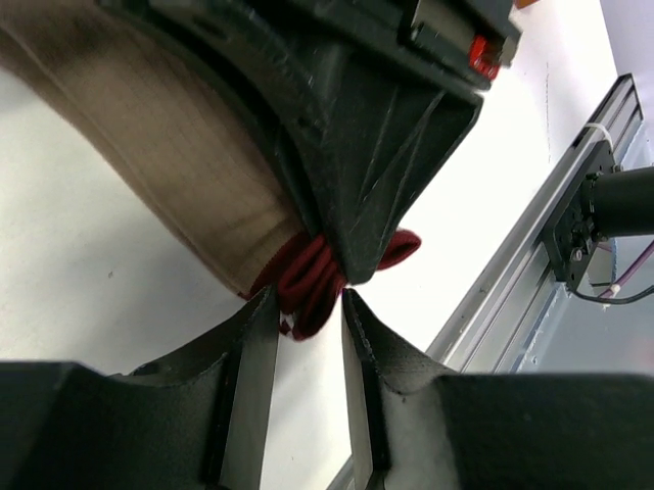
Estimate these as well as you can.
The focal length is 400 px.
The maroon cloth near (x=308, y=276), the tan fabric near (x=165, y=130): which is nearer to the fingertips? The maroon cloth, it's closer.
